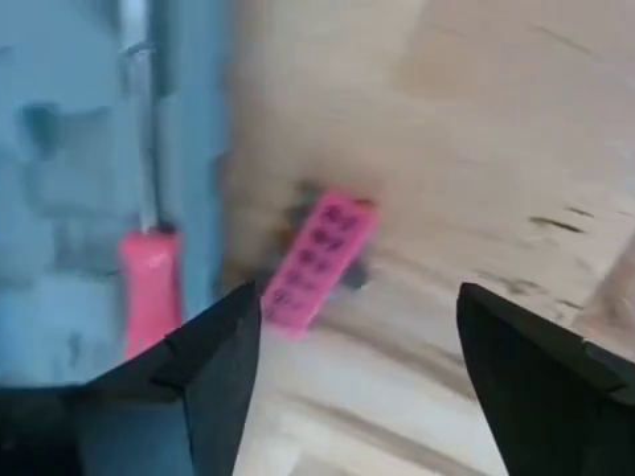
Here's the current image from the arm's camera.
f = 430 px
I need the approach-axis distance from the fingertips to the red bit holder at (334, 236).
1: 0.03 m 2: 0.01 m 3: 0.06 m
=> 1
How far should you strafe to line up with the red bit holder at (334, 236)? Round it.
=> 0.01 m to the left
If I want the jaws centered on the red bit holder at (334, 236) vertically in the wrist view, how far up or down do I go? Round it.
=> 0.01 m up
